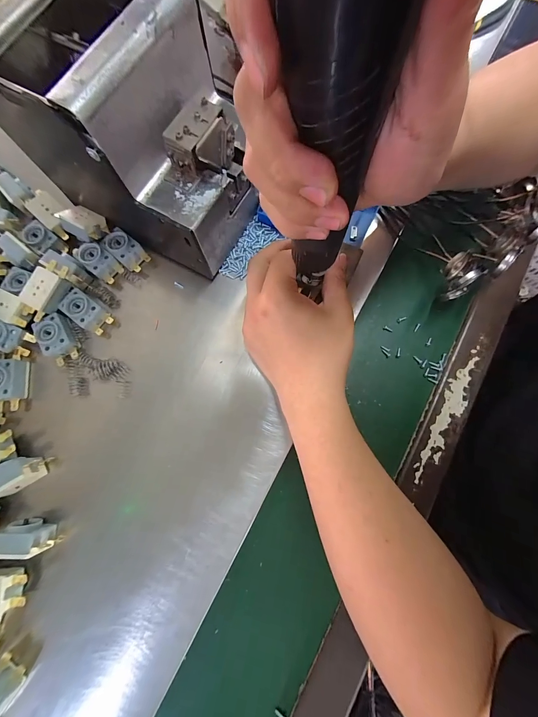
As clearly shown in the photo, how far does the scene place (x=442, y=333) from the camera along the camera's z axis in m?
0.291

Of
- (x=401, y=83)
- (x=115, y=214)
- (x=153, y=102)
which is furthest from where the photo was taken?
(x=115, y=214)

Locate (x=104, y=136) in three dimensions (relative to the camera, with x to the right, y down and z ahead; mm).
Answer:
(-104, -141, 178)

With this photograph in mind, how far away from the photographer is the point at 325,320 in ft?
0.694

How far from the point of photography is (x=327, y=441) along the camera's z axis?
0.196 m

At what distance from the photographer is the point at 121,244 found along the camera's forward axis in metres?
0.282

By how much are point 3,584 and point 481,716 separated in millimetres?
335

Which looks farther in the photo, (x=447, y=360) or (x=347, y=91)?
(x=447, y=360)

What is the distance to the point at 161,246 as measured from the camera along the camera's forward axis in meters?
0.291

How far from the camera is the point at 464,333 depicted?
0.288 metres

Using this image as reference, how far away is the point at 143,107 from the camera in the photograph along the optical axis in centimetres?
19.2

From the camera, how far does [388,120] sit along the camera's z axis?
0.103 metres

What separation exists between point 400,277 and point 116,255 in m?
0.296

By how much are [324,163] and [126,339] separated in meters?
0.270

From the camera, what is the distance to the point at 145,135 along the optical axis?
204 mm

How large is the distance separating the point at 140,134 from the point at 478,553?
419 millimetres

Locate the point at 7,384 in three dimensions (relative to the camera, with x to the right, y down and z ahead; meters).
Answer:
(-0.240, 0.025, 0.257)

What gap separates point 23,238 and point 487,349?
0.487m

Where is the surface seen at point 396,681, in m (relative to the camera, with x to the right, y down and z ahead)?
(0.085, 0.214, 0.183)

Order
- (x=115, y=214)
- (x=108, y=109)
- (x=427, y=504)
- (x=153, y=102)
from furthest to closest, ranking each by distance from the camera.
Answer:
1. (x=115, y=214)
2. (x=427, y=504)
3. (x=153, y=102)
4. (x=108, y=109)

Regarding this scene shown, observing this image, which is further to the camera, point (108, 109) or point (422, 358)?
point (422, 358)

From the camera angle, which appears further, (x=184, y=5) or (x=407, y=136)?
(x=184, y=5)

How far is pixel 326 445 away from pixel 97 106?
257 millimetres
